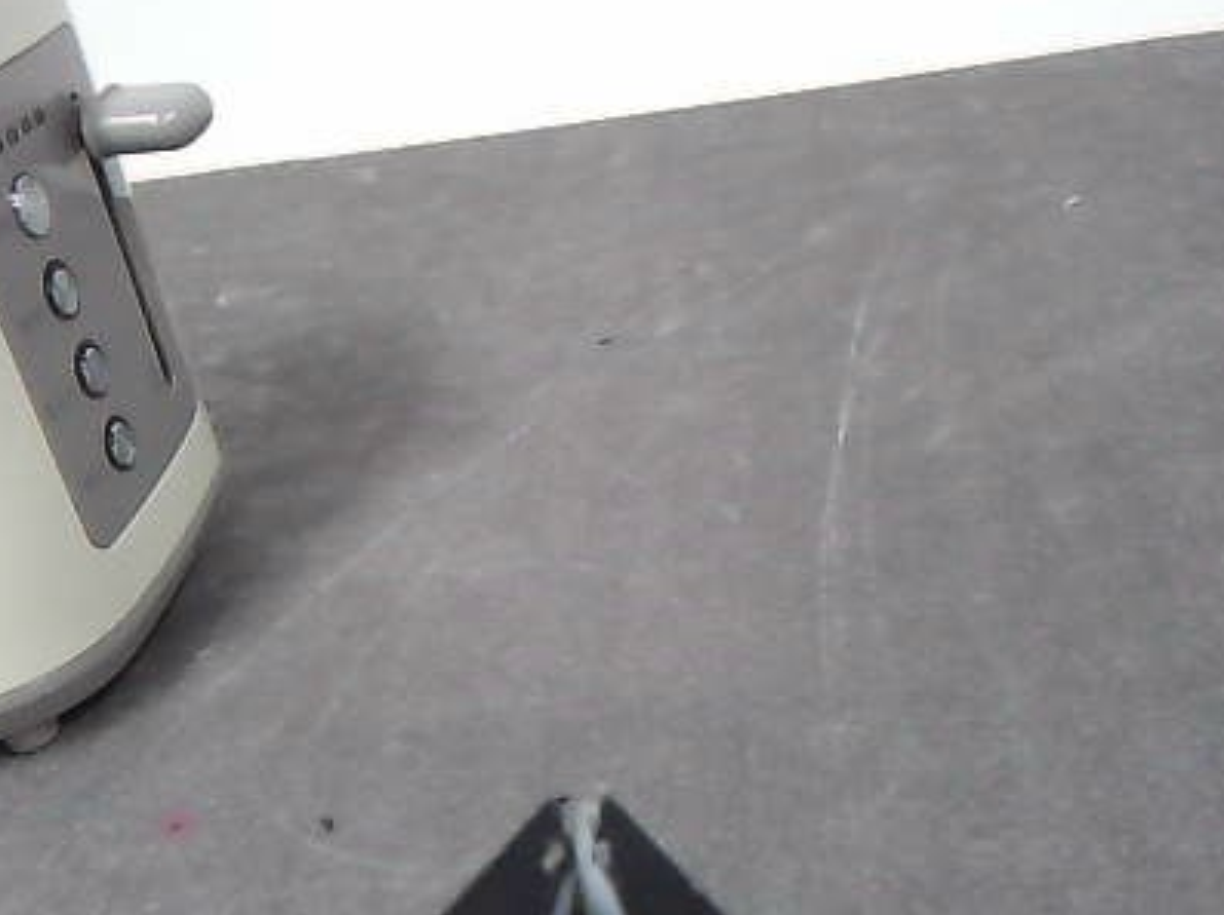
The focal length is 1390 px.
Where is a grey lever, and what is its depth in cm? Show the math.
Location: (146, 118)
Endpoints: (81, 121), (211, 121)
Apparent span = 211 - 81 = 130 px
Real span ≈ 3.1 cm
Depth = focal length × real span / apparent span = 1390 × 3.1 / 130 = 33.1 cm
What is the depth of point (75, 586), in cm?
34.4
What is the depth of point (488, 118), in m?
0.76
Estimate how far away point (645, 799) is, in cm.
31.3
